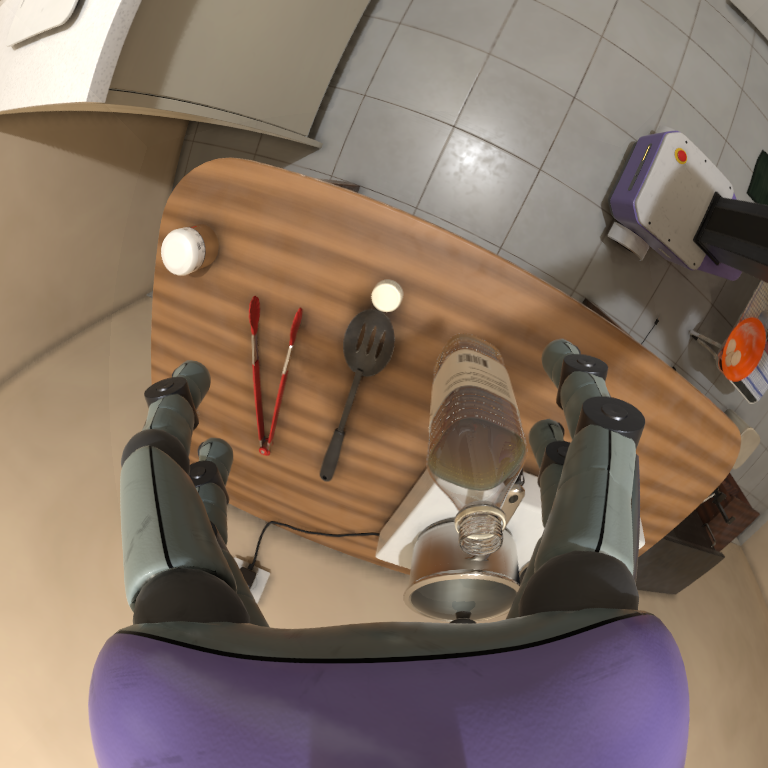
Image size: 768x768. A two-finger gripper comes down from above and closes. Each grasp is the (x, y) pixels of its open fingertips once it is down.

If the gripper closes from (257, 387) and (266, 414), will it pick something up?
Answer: No

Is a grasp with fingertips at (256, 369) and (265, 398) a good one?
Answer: No

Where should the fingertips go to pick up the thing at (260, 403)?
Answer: [[246, 381], [275, 387]]

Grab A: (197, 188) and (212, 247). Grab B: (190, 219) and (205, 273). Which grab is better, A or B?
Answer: B

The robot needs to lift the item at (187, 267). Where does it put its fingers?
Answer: [[183, 220], [198, 277]]

